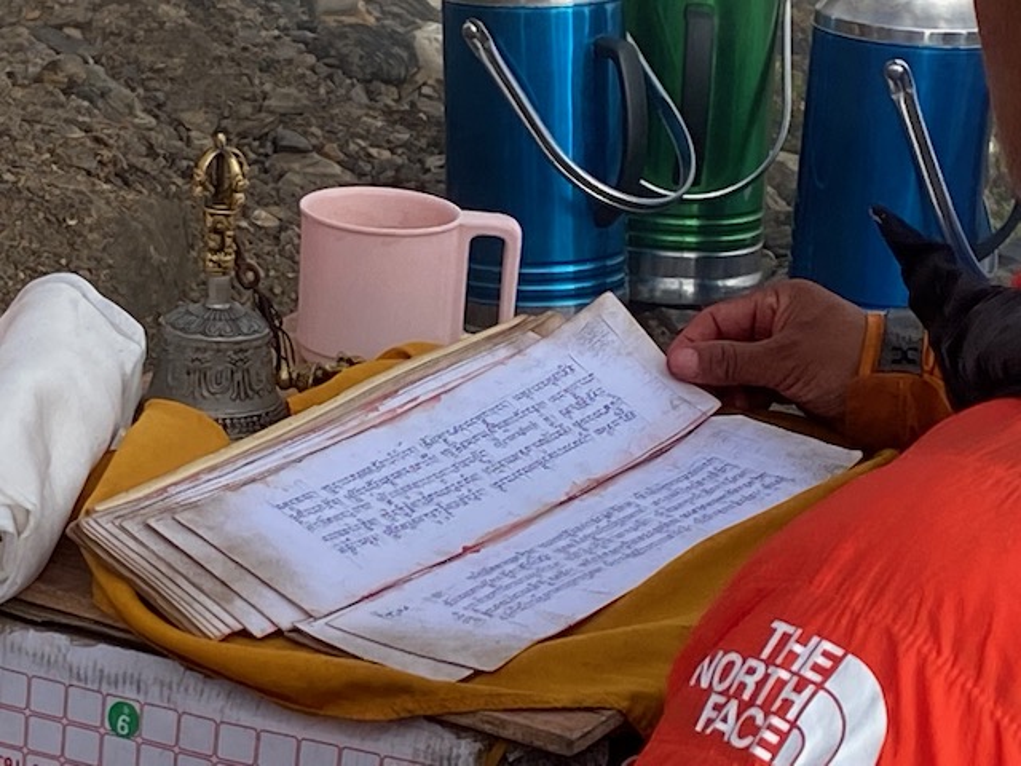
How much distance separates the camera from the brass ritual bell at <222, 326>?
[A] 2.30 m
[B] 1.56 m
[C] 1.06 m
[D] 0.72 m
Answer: B
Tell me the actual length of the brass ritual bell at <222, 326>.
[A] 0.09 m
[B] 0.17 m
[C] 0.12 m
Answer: B
